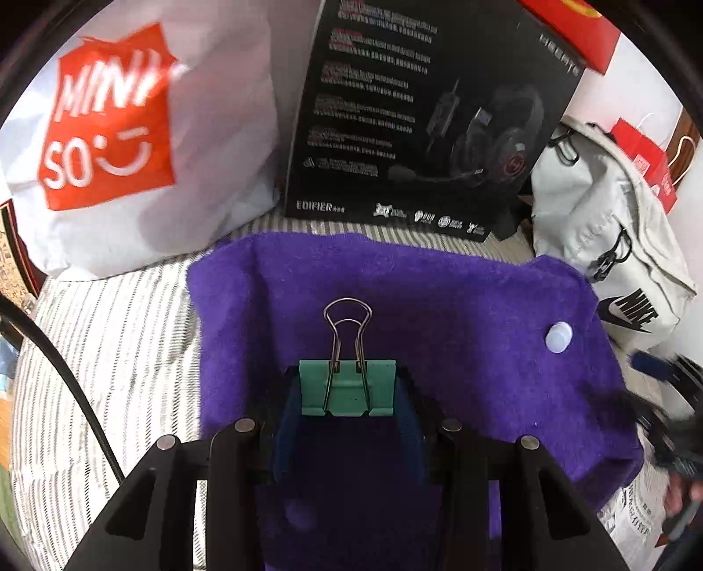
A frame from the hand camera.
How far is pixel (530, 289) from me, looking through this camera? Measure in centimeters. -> 19.8
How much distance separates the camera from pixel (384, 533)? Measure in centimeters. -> 9.7
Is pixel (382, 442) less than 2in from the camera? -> no
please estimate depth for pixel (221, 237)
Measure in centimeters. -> 18.3
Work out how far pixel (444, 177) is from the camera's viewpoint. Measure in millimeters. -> 192
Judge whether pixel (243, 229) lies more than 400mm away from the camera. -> no
